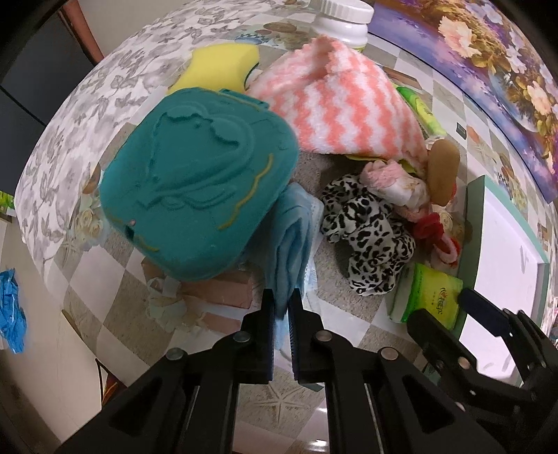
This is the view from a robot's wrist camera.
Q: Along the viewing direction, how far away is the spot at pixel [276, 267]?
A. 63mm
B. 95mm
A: B
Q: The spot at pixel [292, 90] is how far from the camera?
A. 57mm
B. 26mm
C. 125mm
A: C
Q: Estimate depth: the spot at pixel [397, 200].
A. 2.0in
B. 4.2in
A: B
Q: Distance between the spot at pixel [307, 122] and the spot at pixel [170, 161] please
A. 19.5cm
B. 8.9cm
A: B
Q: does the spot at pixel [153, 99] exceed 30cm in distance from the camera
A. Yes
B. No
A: B
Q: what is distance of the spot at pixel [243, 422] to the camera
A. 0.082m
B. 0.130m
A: B
